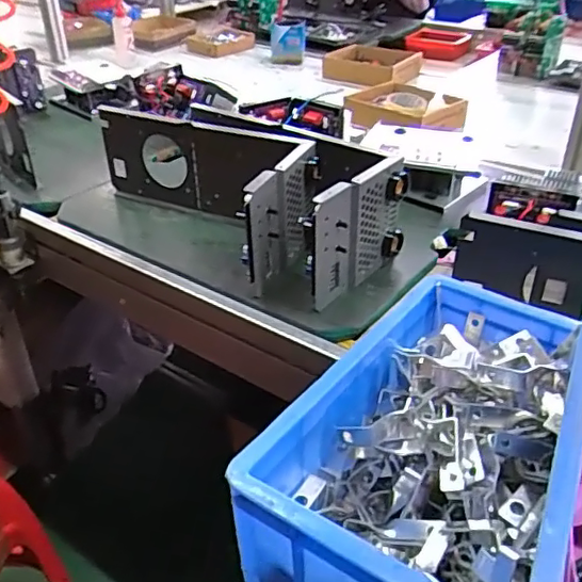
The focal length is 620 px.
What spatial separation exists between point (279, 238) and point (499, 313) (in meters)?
0.334

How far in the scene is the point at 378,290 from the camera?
83.9 cm

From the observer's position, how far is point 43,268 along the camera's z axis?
1.043 meters

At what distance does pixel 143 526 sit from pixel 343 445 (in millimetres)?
1293

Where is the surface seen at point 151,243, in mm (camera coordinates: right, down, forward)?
(-204, -69, 913)

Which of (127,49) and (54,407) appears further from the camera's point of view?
(127,49)

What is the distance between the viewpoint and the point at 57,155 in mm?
1263

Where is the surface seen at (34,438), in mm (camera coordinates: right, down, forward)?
(-598, 344, 1454)

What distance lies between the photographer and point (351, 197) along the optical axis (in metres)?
0.723

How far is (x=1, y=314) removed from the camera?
120.7 cm

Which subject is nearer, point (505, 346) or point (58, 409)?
point (505, 346)

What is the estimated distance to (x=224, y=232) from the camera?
953 mm

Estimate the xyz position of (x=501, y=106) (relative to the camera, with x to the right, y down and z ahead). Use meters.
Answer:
(0.501, -0.440, 1.485)

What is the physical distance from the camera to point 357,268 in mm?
807

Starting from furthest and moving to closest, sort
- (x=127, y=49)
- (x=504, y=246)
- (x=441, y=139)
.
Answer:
(x=127, y=49) > (x=441, y=139) > (x=504, y=246)

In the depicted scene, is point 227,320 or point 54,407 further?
point 54,407

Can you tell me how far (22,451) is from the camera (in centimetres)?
146.2

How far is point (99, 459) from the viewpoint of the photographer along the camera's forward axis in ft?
5.365

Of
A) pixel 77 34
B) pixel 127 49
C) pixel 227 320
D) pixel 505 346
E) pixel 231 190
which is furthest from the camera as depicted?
pixel 77 34

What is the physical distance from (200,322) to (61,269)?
1.031 feet

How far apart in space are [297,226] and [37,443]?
0.954 m

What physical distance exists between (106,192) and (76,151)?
0.263 m

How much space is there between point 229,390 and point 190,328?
28.52 inches
